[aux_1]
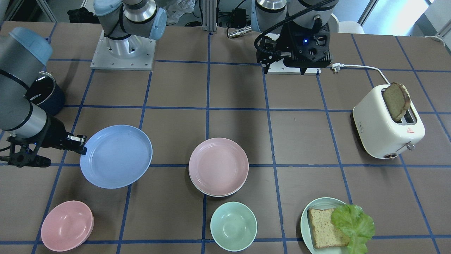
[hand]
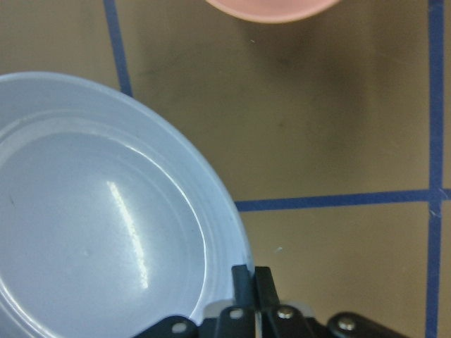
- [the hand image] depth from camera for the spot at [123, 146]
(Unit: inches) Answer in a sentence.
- The depth of the spot at [123, 146] is 6.5 inches.
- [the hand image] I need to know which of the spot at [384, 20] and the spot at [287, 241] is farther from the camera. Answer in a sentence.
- Of the spot at [384, 20] and the spot at [287, 241], the one sitting further away is the spot at [287, 241].
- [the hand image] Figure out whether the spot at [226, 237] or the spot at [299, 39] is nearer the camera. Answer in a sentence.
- Of the spot at [299, 39] and the spot at [226, 237], nearest the camera position is the spot at [226, 237].
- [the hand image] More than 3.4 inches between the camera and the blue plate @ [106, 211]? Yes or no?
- yes
